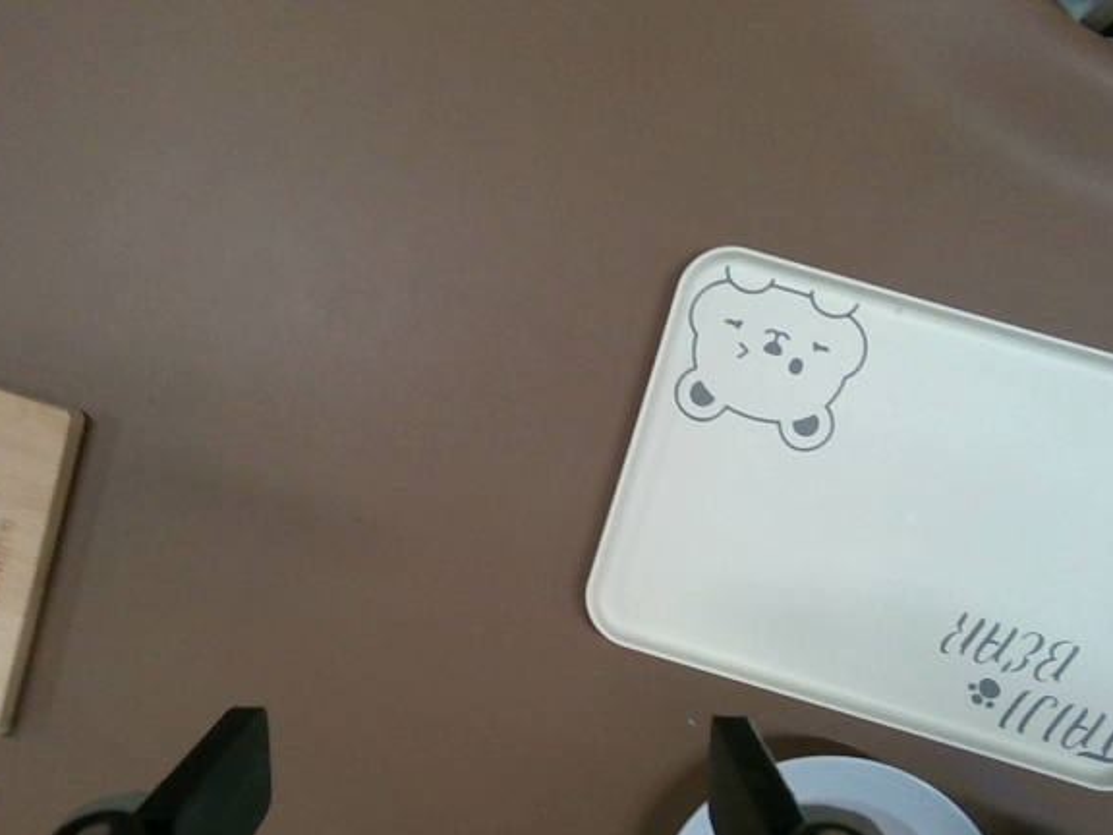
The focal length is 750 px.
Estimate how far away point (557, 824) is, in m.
0.508
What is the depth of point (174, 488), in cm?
51.5
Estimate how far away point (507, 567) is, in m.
0.503
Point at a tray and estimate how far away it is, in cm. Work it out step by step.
Position in the image: (882, 511)
Edges: (857, 714), (977, 317)
Span in the image = √((977 − 857)² + (714 − 317)²) = 415 px
Actual span ≈ 26.8 cm
Distance from the camera = focal length × actual span ÷ span in the image = 750 × 26.8 ÷ 415 = 48.4 cm
